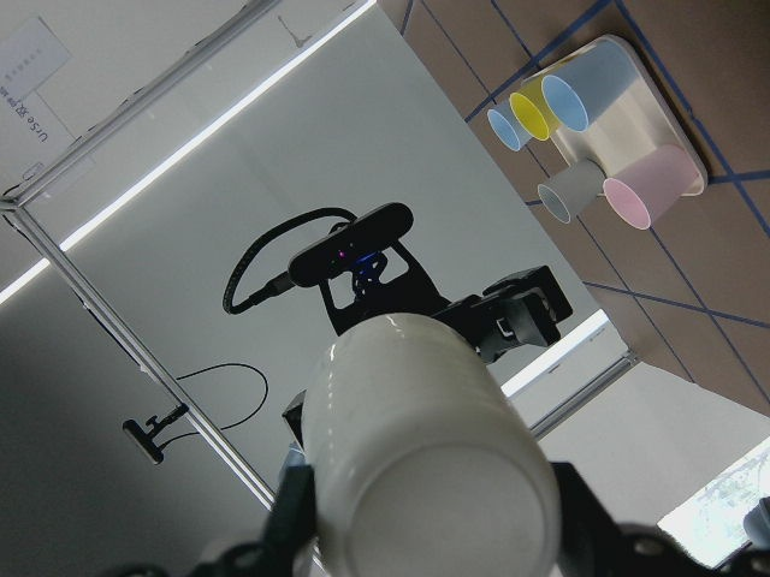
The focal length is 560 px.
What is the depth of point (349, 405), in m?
0.155
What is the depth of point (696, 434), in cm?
248.8
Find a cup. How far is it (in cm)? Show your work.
Location: (643, 191)
Opposite edges: (633, 164), (673, 204)
Span in pixels = sqrt((673 - 633)**2 + (204 - 164)**2) = 57 px
Actual span ~ 6.5 cm
Distance from the camera = focal length * actual span / span in pixels = 560 * 6.5 / 57 = 63.9 cm
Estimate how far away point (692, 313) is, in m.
0.906
